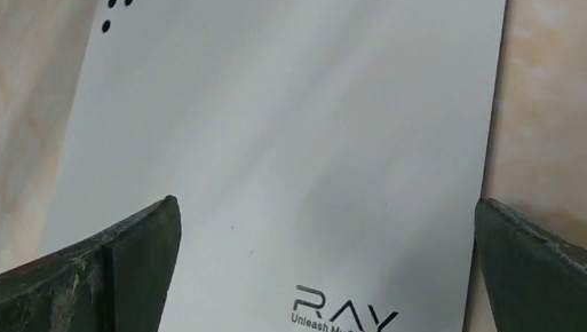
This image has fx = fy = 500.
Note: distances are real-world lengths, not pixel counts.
Input: How far would I have to move to get from pixel (496, 244) to pixel (181, 145) in a straight line? Roughly is fine.
Output: 6 inches.
Input: In the actual world, pixel (105, 58) is how far from pixel (483, 124)? Roughly is fine.
Output: 9 inches.
Input: Is the camera more than 10 inches away from pixel (501, 228)? Return a boolean.
Output: False
Input: Camera-to-pixel (496, 244) range? Roughly is fine.
Output: 5 inches.
Input: how far away is pixel (483, 124) from the camera in this shot
Roughly is fine.
Output: 6 inches.
